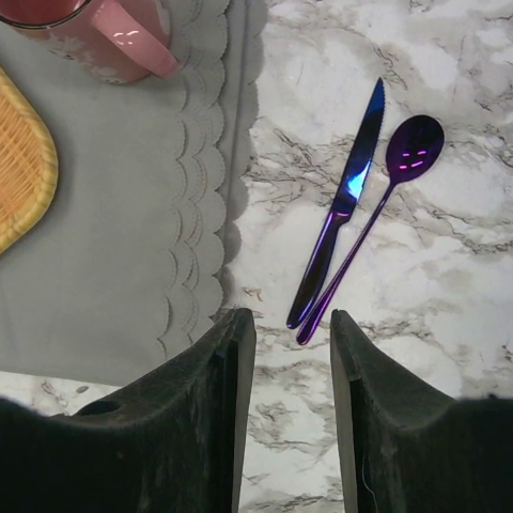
> Suppose the arm on whichever side of the frame is closer handles the grey placemat located at column 95, row 299. Is that the left-side arm?
Yes.
> Moving sideways at a steady speed, the grey placemat located at column 95, row 299 would exit the picture quickest by heading which way, left or right?
Left.
